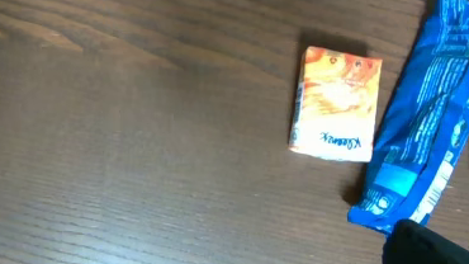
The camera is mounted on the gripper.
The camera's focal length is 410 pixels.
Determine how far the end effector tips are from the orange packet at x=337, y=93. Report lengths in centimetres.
About 22.1 centimetres straight-line.

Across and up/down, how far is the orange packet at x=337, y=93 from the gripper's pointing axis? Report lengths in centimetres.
It's 10.5 centimetres to the right and 5.2 centimetres down in the gripper's frame.

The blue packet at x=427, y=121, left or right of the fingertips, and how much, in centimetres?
Should be 16.7 centimetres to the right.

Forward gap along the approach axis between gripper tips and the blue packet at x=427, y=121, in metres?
Looks like 0.178 metres.

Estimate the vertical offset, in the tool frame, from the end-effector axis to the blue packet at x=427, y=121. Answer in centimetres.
In the tool frame, the vertical correction needed to align with the blue packet at x=427, y=121 is 6.8 centimetres down.

